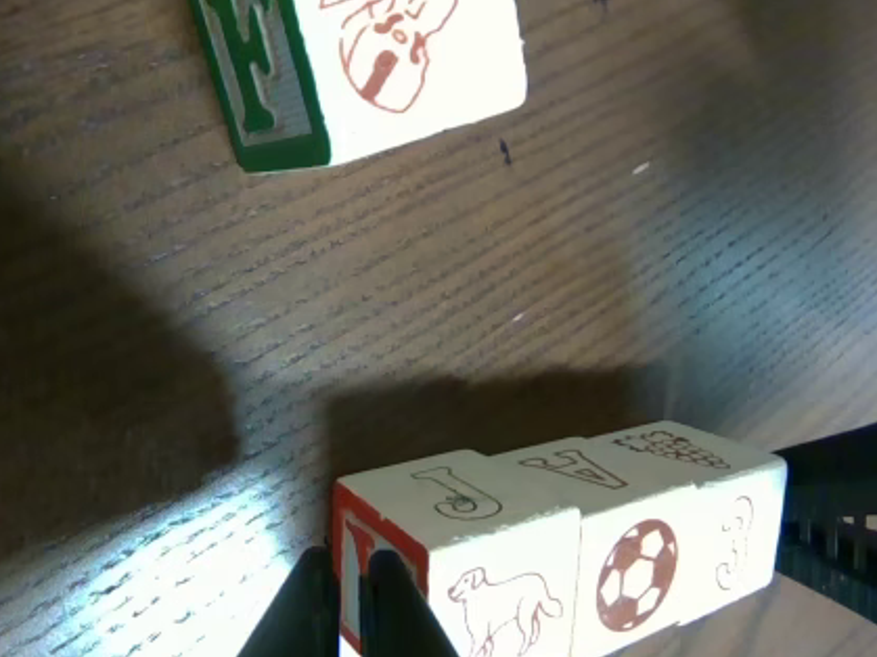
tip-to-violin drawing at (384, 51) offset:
0.005 meters to the right, then 0.068 meters up, then 0.013 meters forward
